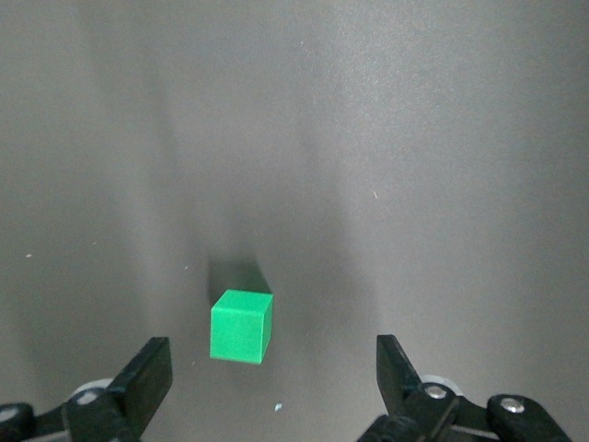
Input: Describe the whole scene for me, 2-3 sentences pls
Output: A bright green cube sits on a plain grey surface, left of centre in the lower half of the view, with a dark shadow behind it. Two black gripper fingers with metal screws reach in from the bottom left and bottom right. A few tiny pale specks are scattered on the surface.
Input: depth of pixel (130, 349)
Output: Depth: 0.28 metres.
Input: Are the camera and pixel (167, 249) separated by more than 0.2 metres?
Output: yes
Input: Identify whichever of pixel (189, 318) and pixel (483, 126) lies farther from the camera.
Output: The farther one is pixel (189, 318).
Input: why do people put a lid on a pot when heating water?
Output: It keeps heat and steam in, so the water boils faster.
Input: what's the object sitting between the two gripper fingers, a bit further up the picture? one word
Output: Cube
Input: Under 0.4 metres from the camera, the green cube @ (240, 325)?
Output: yes
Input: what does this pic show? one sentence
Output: A gripper's view of a small green block on a bare grey surface, with its black fingers open at the bottom edge.
